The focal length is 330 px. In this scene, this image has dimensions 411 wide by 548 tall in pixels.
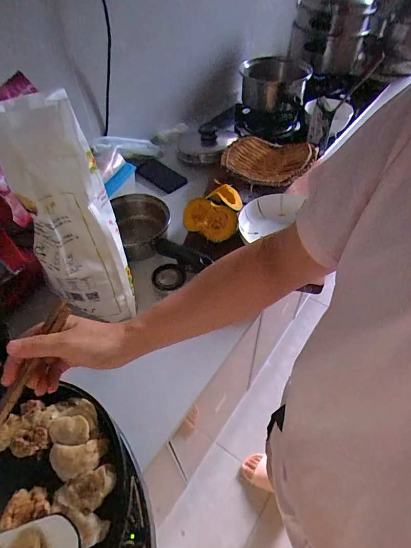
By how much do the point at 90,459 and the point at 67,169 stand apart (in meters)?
0.384

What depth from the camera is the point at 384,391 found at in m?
0.209

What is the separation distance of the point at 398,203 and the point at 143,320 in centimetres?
26.5

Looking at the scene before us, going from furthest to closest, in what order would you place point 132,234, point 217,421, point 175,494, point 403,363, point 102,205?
point 217,421 > point 175,494 > point 132,234 > point 102,205 > point 403,363

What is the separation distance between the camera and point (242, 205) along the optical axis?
29.79 inches

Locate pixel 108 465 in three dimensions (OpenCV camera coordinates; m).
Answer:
(-0.122, 0.241, 0.415)

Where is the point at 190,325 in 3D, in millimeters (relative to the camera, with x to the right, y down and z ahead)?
(-18, 61, 389)

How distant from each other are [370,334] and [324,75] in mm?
1351

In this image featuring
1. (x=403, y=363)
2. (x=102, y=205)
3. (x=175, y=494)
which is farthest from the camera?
(x=175, y=494)

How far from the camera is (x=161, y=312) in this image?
0.376 meters

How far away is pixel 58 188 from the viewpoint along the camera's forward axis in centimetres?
46.7

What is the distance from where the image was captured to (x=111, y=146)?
817 mm

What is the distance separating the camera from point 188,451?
114.7 centimetres

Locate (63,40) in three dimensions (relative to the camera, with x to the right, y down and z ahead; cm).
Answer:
(-28.1, -46.4, 65.4)

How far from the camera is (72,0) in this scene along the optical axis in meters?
0.560

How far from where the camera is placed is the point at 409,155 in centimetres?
19.9

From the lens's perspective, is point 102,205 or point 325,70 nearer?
point 102,205

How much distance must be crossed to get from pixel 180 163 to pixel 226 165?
128 mm

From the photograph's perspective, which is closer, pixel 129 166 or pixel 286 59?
pixel 129 166

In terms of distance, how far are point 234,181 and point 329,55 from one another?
78.4cm

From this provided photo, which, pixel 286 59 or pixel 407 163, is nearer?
pixel 407 163

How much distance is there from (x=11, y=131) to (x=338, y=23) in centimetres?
129.9

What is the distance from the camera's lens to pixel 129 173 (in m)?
0.819
